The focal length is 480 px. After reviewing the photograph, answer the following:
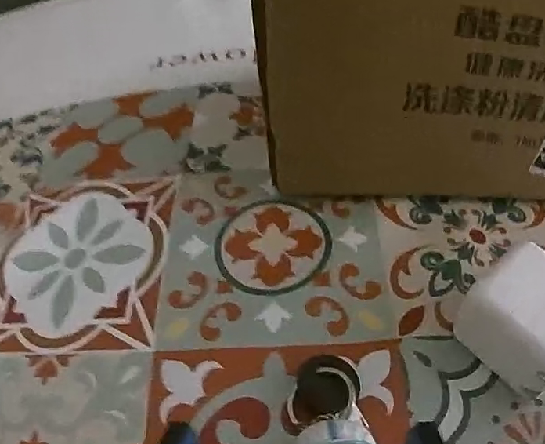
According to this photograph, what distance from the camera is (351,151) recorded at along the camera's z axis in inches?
7.77

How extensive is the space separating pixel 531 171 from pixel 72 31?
0.418m

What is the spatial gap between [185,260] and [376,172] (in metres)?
0.090

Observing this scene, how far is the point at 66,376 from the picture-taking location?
16.9 cm

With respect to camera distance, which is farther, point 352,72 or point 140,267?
point 140,267

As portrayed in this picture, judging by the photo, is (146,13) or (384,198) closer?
(384,198)

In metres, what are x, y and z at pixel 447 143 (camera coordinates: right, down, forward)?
(0.072, -0.035, 0.190)

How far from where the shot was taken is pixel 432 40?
156 mm

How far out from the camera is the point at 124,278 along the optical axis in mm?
201

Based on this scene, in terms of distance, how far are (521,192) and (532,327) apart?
90mm

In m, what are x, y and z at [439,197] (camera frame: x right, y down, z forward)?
(0.079, -0.014, 0.221)

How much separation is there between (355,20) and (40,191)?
0.619 ft

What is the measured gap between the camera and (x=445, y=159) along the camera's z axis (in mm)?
197

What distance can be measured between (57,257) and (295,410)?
0.135m

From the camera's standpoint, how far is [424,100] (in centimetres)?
17.5

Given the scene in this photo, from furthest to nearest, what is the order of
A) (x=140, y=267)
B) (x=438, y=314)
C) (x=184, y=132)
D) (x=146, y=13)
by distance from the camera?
(x=146, y=13)
(x=184, y=132)
(x=140, y=267)
(x=438, y=314)

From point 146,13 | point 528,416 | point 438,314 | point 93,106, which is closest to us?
point 528,416

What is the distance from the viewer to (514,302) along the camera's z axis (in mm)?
146

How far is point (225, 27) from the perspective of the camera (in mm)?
377

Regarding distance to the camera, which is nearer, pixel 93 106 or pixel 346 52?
pixel 346 52

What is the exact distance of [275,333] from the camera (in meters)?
0.176

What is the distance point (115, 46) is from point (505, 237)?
33.1 centimetres

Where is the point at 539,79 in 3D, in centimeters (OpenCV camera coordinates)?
(10.0, -5.9, 16.1)
